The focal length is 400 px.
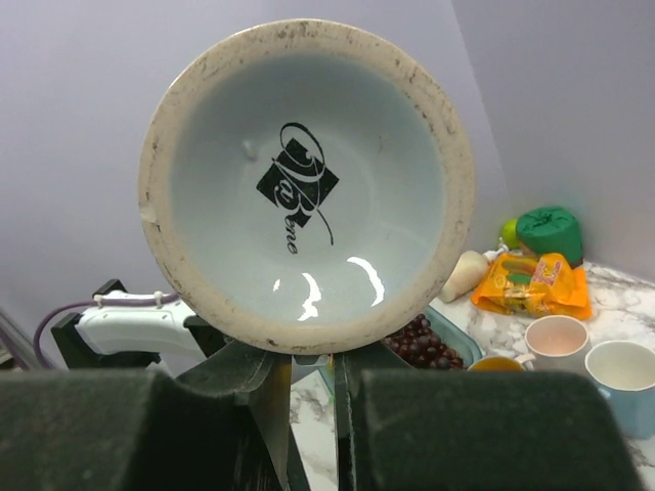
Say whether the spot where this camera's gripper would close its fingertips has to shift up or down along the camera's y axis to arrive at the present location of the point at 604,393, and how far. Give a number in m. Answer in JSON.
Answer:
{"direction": "down", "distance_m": 0.161}

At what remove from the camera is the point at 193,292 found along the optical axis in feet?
0.262

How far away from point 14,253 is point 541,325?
0.896 meters

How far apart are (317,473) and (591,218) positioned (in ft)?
2.307

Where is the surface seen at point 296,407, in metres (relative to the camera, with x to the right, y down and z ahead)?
(-0.071, 0.335, 0.840)

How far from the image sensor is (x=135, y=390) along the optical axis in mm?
34

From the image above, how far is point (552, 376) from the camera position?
0.111 feet

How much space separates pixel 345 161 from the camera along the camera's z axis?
0.083m

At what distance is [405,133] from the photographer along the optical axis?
7.8 centimetres

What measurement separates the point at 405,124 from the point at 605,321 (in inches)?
31.16

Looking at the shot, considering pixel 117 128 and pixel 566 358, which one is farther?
pixel 117 128

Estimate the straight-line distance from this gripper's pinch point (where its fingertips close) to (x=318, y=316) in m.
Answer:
0.063

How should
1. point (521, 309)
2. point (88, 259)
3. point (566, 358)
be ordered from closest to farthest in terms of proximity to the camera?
point (566, 358)
point (88, 259)
point (521, 309)

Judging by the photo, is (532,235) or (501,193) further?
(501,193)

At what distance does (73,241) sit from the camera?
70.5 centimetres

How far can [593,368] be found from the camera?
20.43 inches

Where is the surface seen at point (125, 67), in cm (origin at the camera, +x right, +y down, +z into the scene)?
(-33.5, -29.6, 65.1)

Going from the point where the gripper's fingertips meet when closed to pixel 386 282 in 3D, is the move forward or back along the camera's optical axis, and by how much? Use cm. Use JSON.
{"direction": "back", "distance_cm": 6.4}

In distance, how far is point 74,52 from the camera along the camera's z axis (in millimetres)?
624

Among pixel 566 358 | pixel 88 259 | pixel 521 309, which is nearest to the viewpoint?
pixel 566 358

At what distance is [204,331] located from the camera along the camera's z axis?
0.369 m

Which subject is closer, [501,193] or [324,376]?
[324,376]

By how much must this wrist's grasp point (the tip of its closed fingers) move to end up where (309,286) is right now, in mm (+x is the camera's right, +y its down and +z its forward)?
(2, -11, -60)

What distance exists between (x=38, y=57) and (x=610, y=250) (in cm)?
105.6

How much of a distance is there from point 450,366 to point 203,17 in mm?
718

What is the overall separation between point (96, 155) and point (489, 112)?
2.600 feet

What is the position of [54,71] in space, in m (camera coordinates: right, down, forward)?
(-0.433, -0.277, 0.623)
